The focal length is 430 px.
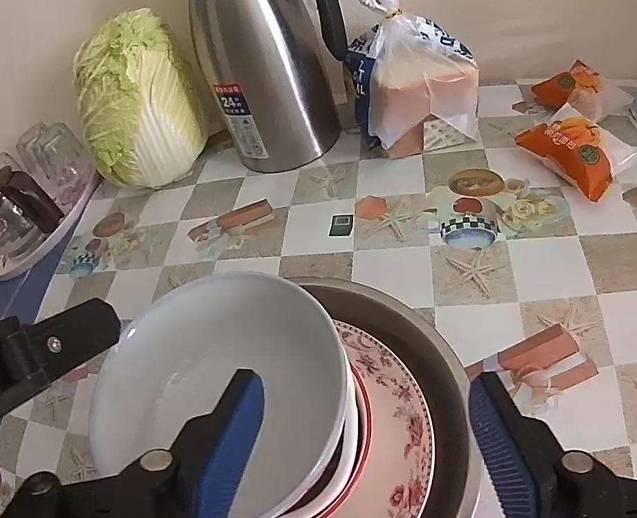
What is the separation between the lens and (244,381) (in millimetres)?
109

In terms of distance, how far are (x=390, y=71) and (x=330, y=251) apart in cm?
16.7

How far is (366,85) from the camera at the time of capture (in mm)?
362

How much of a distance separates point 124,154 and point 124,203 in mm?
99

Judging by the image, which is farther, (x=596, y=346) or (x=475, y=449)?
(x=596, y=346)

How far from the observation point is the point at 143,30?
0.360 m

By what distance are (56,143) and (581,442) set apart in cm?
69.5

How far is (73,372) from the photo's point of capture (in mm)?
361

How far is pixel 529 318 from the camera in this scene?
28.3 centimetres

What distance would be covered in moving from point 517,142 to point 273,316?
0.314 m

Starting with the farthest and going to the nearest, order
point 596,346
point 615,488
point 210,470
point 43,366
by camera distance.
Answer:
1. point 596,346
2. point 43,366
3. point 210,470
4. point 615,488

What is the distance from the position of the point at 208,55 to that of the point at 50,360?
1.141 feet

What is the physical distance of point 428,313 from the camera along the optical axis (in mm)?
308

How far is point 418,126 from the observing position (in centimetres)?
38.0

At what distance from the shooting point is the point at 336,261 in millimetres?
361

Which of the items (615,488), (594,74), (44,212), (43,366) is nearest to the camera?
(615,488)

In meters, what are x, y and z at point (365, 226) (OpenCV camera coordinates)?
(0.041, -0.029, 0.375)

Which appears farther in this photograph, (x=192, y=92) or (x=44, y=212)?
(x=44, y=212)

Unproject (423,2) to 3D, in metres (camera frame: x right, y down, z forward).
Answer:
(0.114, -0.299, 0.419)

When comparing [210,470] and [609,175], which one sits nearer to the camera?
[210,470]

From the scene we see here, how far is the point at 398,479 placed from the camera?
0.210m

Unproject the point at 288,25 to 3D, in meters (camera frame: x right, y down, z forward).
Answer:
(-0.033, -0.218, 0.356)

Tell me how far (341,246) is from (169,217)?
0.697ft
